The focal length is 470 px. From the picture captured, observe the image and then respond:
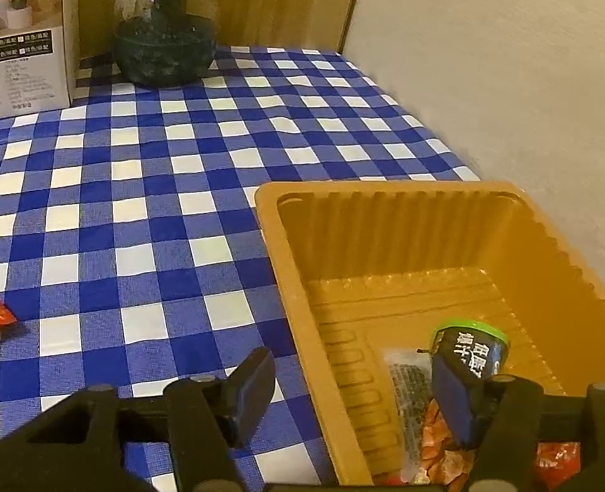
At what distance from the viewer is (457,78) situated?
477mm

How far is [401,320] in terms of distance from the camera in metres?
0.306

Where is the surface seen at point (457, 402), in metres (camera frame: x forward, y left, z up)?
(0.105, -0.037, -0.038)

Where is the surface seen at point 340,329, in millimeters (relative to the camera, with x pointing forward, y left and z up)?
(292, -23, -53)

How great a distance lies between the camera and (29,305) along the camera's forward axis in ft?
0.870

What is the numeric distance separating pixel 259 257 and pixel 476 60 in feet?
1.032

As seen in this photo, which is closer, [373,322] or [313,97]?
[373,322]

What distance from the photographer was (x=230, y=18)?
58.5 cm

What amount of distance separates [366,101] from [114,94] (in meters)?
0.300

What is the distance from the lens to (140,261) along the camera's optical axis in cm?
31.0

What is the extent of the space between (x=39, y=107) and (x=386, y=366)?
42.6 centimetres

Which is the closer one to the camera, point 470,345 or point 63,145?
point 470,345

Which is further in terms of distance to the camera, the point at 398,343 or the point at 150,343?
the point at 398,343

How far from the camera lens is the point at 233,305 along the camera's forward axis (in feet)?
0.970

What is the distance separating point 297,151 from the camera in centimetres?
44.5

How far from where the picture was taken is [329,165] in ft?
1.423

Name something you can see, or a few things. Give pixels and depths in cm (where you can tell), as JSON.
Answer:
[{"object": "checked worktop", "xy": [116, 198], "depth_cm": 35.4}, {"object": "orange tray", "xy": [280, 248], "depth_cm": 24.6}, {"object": "green-capped dark packet", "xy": [472, 349]}]

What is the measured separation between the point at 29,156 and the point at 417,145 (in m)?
0.396
